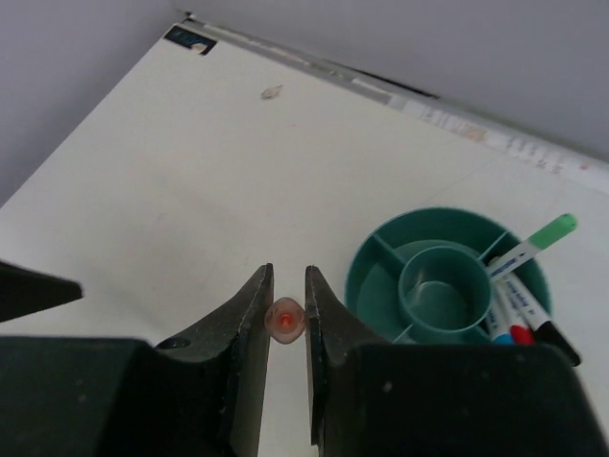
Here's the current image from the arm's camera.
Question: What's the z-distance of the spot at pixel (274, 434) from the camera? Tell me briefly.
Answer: The spot at pixel (274, 434) has a depth from the camera of 14 inches.

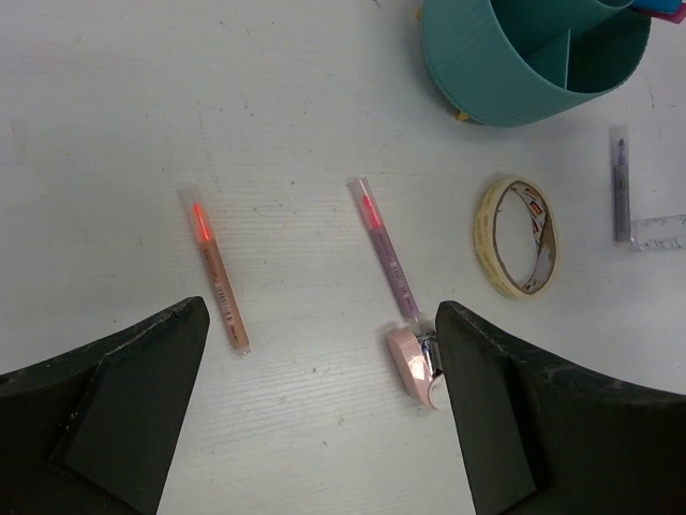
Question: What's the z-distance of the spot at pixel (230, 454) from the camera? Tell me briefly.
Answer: The spot at pixel (230, 454) has a depth from the camera of 11 inches.

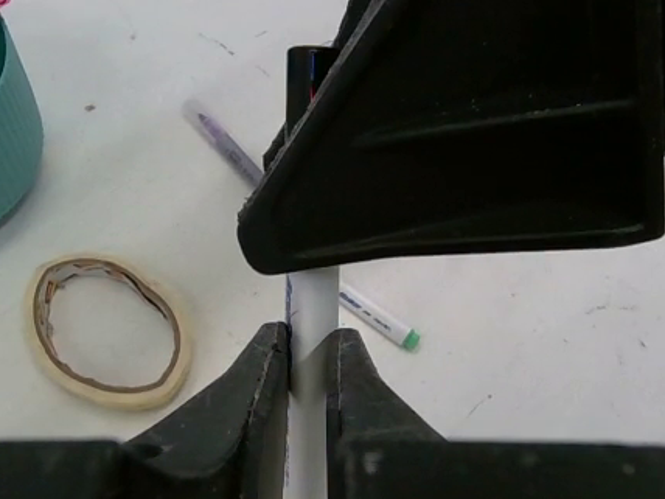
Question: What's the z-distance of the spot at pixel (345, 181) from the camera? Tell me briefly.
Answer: The spot at pixel (345, 181) has a depth from the camera of 5 inches.

